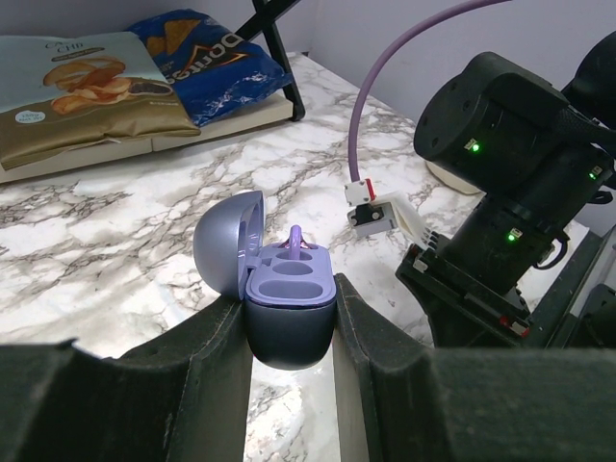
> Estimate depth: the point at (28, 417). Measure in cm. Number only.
3.2
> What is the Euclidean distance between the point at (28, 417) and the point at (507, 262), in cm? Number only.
27.0
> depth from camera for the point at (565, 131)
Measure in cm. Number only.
21.8
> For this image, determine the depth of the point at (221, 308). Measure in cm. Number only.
10.6
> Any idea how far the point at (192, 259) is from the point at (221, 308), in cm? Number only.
27.2
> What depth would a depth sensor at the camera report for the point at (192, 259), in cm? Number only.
36.4
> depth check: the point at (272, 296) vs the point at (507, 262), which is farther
point at (507, 262)
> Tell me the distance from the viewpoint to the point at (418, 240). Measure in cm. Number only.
28.3
